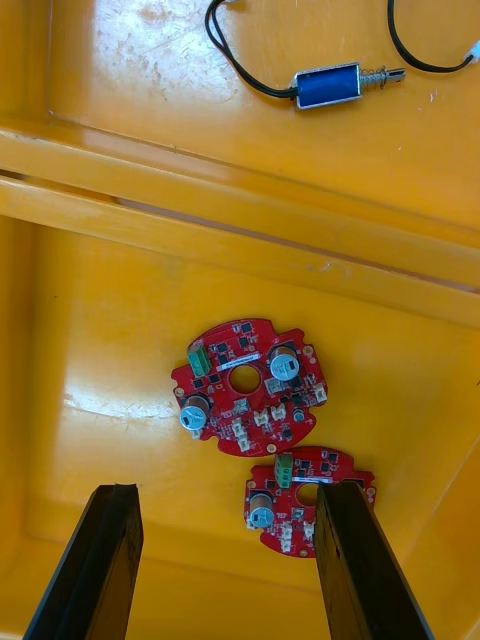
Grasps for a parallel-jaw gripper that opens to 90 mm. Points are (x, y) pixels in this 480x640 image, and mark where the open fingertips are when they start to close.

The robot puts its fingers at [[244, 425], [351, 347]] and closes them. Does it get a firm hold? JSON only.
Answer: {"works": false, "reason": "finger_hits_object"}

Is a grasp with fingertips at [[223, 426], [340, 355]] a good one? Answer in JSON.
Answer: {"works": false, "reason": "finger_hits_object"}

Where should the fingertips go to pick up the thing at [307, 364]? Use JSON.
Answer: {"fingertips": [[235, 328], [312, 433]]}

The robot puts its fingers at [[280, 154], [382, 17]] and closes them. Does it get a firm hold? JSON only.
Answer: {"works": true}

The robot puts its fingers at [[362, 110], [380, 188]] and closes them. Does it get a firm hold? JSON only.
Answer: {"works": false, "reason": "misses"}

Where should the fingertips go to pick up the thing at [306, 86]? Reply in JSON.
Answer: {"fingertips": [[327, 43], [330, 130]]}

